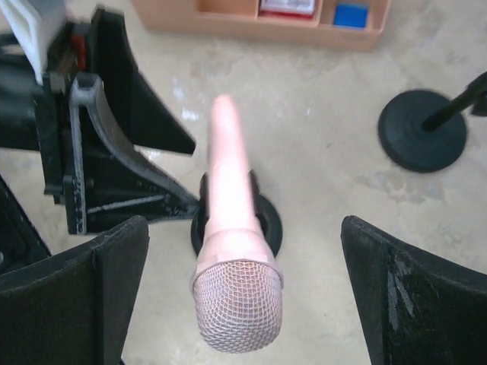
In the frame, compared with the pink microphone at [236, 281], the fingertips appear higher.
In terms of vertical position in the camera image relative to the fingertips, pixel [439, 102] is further up.
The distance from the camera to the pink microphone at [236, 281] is 15.5 centimeters.
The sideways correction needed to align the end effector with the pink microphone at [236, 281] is 0.4 centimeters left.
